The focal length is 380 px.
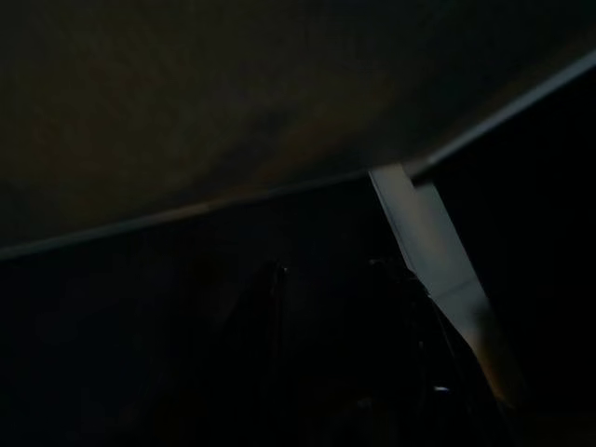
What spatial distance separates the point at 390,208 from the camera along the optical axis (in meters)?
1.01

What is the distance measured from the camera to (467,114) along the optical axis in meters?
0.82

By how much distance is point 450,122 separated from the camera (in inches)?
32.56

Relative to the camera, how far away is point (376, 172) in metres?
1.01

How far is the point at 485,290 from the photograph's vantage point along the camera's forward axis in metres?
1.01
